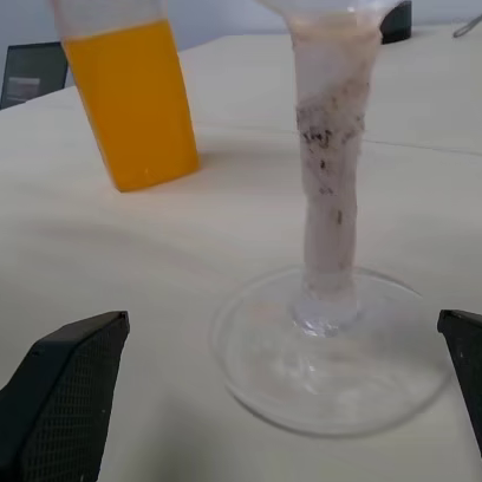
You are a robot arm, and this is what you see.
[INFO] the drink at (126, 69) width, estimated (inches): 2.2
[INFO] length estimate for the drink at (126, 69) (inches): 3.2
